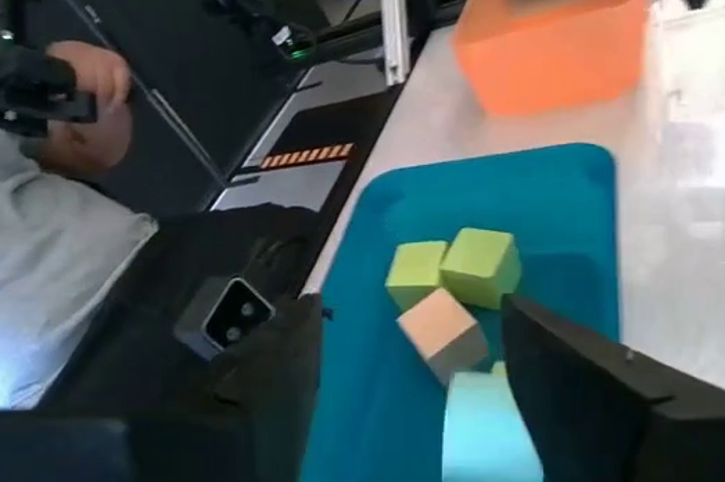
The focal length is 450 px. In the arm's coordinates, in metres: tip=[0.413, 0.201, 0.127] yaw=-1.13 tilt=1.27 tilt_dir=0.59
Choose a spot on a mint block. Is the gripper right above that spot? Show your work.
Mint block: pixel (490, 431)
Going straight down, the gripper lands at: (480, 431)
Gap right in the image ~ 0.004 m
Gap up in the image ~ 0.001 m
Image right, in the arm's axes = (cos(yaw), sin(yaw)) = (cos(-1.13), sin(-1.13)) = (0.427, -0.904)
Image up, in the arm's axes = (-sin(yaw), cos(yaw)) = (0.904, 0.427)
Move = gap right * image right + gap up * image up = 0.004 * (0.427, -0.904) + 0.001 * (0.904, 0.427) = (0.003, -0.003) m
New position = tip + move = (0.413, 0.201) + (0.003, -0.003) = (0.416, 0.198) m
Length of the move = sqrt(0.003**2 + (-0.003)**2) = 0.004 m
Lined up (within 0.02 m)? 0.004 < 0.02, so yes
